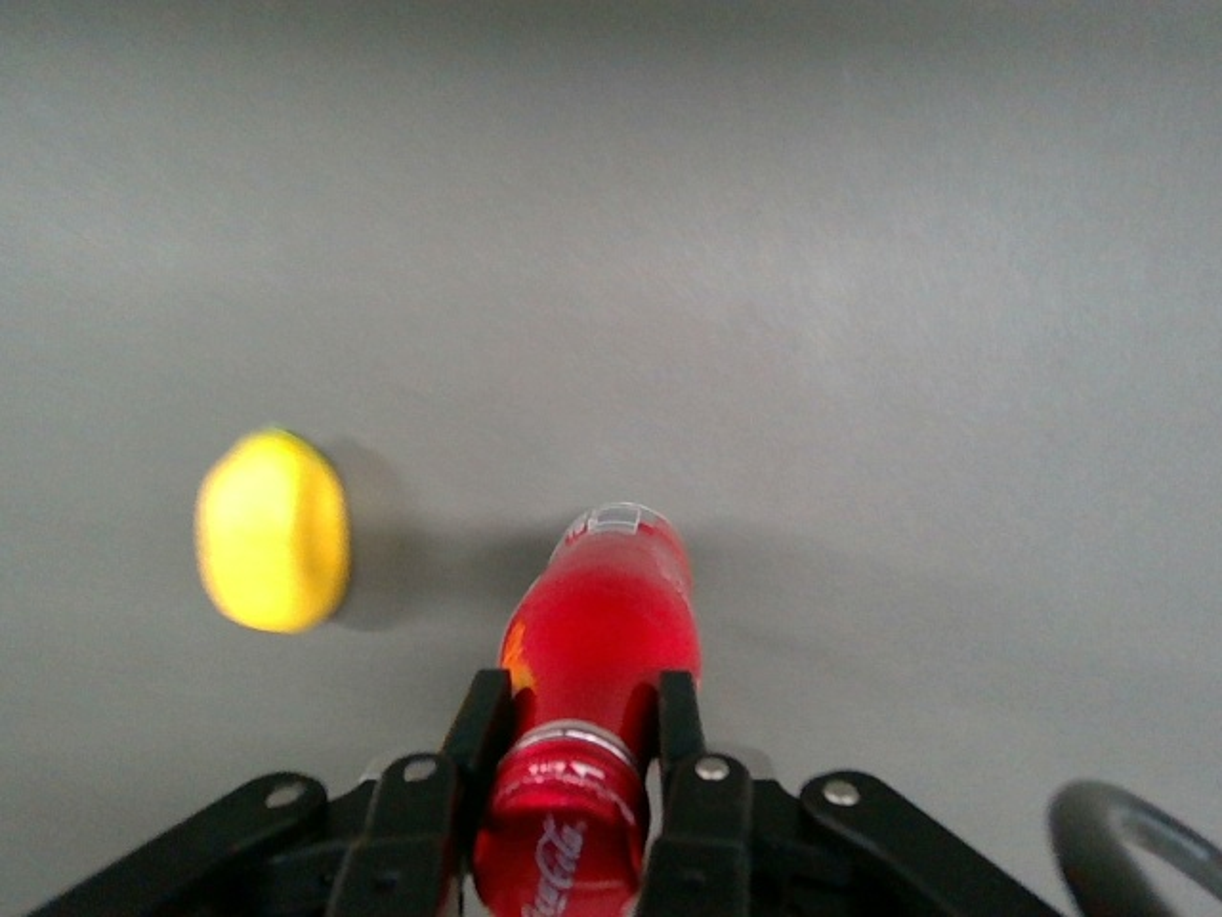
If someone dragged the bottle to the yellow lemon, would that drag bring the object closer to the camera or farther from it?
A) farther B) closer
A
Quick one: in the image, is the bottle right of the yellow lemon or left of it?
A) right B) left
A
